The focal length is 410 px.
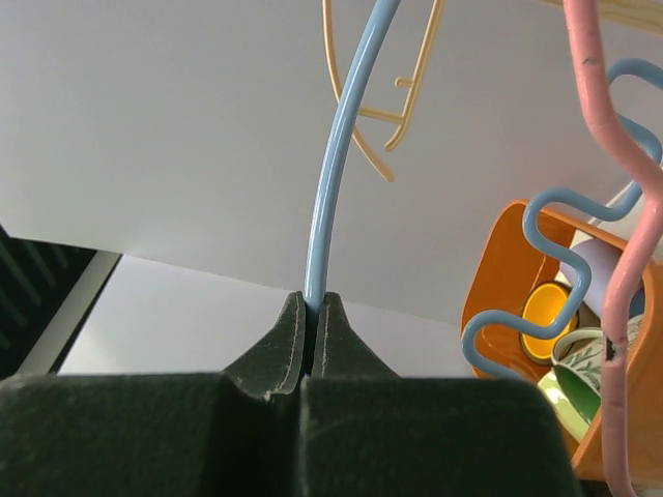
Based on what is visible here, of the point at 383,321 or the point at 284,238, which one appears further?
the point at 383,321

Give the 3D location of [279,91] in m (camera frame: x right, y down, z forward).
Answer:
(-0.082, -0.237, 0.604)

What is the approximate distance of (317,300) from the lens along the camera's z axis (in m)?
0.13

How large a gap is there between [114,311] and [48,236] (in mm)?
276

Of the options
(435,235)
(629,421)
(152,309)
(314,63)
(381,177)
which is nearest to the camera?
(629,421)

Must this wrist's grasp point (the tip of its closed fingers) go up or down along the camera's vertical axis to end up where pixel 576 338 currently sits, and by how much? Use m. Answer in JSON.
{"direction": "down", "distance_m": 0.092}

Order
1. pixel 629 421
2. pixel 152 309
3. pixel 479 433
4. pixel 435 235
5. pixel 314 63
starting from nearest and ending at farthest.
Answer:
pixel 479 433
pixel 629 421
pixel 314 63
pixel 435 235
pixel 152 309

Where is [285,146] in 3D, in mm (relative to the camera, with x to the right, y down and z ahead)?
(-82, -175, 682)

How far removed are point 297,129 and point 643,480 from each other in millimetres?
619

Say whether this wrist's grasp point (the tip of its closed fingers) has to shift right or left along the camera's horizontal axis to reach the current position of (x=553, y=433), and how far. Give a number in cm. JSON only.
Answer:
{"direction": "right", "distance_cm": 2.4}

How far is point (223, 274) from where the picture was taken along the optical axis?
102.6 cm

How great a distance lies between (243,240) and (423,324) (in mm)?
503

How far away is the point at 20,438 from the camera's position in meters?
0.03

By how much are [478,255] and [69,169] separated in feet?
2.73

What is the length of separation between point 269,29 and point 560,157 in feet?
1.54

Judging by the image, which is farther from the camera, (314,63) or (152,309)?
(152,309)

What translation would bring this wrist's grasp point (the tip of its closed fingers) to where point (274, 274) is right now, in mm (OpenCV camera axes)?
(-141, 39, 846)

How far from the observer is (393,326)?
3.389ft

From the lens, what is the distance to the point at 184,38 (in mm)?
558

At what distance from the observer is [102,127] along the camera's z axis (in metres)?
0.70

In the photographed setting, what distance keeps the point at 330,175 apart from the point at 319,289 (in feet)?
0.12

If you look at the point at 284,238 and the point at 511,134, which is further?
the point at 284,238

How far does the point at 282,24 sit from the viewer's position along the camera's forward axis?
0.53 metres

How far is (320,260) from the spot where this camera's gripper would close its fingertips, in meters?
0.03

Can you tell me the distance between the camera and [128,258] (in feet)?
3.33

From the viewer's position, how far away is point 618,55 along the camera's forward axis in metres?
0.50

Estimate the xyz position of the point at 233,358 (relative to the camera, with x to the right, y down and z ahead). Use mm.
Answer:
(-227, 244, 917)
